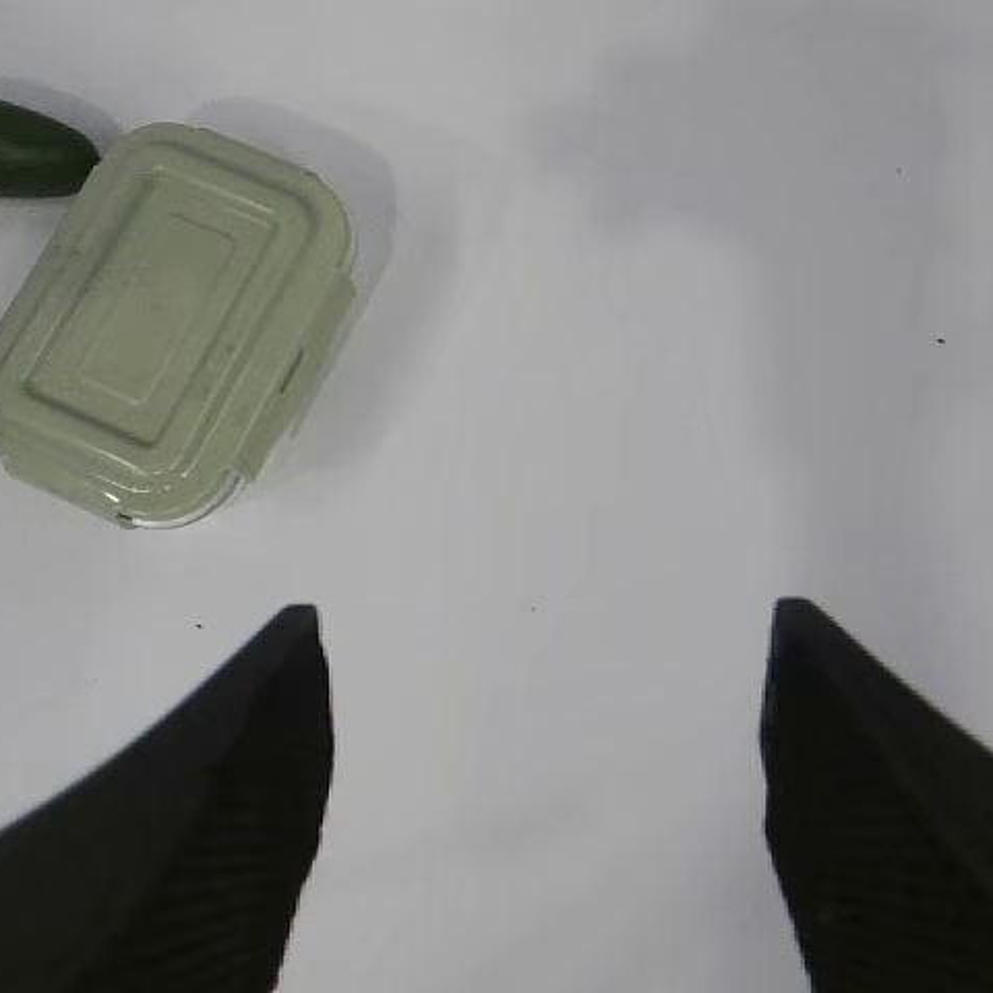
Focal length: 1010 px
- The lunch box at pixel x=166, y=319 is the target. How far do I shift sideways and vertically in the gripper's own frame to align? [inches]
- Left 5.1 in, down 1.3 in.
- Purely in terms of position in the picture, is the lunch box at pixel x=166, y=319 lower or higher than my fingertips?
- Higher.
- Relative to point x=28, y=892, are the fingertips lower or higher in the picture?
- Higher.
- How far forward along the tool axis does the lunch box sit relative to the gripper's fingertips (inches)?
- 10.1 in.
